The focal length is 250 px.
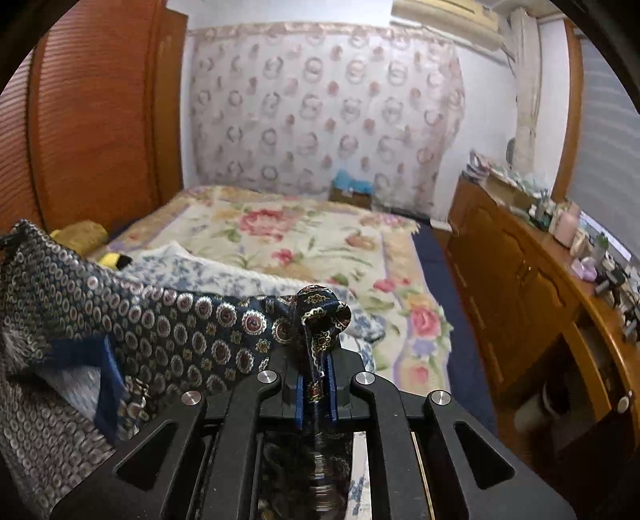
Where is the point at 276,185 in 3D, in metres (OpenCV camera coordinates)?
(-0.322, -0.687, 2.020)

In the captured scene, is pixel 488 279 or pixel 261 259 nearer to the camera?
pixel 261 259

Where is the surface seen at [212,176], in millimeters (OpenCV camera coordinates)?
(-945, -821, 2042)

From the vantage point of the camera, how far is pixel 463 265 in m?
1.54

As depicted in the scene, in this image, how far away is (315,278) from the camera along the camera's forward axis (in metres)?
0.83

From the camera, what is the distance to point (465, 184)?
1.60 m

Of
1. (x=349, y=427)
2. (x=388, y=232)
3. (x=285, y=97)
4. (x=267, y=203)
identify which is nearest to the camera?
(x=349, y=427)

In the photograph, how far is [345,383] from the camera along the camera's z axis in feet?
0.25

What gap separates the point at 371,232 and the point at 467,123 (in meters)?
1.41

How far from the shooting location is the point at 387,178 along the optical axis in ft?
5.99

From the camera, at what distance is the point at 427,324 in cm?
69.0

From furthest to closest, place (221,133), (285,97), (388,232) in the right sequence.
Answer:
(221,133)
(285,97)
(388,232)

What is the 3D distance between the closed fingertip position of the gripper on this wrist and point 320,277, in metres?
0.71

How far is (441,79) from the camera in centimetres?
127.5

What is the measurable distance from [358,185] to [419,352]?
148.9 centimetres

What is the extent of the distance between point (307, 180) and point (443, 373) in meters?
1.78

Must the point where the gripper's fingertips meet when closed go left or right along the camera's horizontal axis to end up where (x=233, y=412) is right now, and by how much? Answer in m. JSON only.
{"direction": "left", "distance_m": 0.024}

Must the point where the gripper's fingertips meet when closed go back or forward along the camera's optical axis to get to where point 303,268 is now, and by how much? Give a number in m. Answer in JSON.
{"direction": "forward", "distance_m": 0.742}

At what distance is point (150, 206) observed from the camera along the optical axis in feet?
3.75

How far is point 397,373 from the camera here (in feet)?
1.80

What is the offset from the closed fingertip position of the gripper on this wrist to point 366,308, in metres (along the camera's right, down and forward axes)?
(0.157, 0.094, 0.596)

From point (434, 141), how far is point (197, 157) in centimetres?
204.6

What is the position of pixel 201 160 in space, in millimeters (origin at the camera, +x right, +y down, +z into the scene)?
(-1045, -969, 1966)

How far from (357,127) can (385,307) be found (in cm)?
151.4

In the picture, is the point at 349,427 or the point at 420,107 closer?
the point at 349,427

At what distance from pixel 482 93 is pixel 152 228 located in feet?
7.94

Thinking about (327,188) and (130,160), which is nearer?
(130,160)
